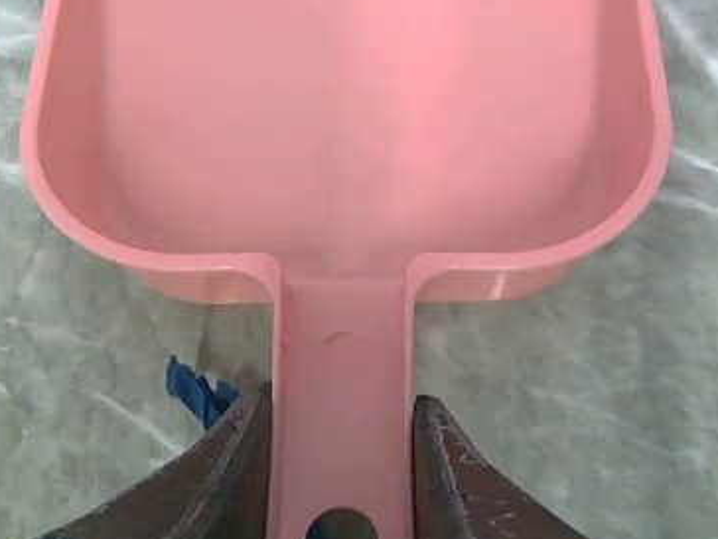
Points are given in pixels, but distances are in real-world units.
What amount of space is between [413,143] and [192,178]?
0.06 meters

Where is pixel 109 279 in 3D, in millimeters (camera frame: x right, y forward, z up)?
(-62, 194, -3)

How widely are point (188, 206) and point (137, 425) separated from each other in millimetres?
55

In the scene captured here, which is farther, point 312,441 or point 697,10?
point 697,10

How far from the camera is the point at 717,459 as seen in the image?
7.06 inches

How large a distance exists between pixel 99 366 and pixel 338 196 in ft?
0.23

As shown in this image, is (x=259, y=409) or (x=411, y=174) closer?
(x=259, y=409)

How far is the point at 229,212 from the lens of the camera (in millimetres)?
193

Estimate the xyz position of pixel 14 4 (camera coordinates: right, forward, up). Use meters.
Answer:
(-0.093, 0.216, 0.072)

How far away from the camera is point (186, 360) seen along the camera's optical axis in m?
0.19

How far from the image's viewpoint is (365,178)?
19.4cm

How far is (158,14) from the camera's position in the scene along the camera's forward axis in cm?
20.6

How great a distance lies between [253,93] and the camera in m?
0.20

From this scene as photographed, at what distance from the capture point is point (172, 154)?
197 mm

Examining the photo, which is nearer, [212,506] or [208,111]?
[212,506]

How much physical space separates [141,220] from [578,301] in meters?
0.11

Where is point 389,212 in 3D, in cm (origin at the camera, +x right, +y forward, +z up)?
(0.8, 19.2, 1.4)

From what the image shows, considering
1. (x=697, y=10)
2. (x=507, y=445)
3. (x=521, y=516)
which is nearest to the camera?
(x=521, y=516)

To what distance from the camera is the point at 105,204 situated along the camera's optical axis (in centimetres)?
19.0

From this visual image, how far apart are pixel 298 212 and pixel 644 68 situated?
8.6cm

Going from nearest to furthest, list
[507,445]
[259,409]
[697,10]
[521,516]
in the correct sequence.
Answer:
[521,516] < [259,409] < [507,445] < [697,10]

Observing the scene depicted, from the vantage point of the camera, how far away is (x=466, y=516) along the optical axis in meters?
0.09

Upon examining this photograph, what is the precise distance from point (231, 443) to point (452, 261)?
0.06 m
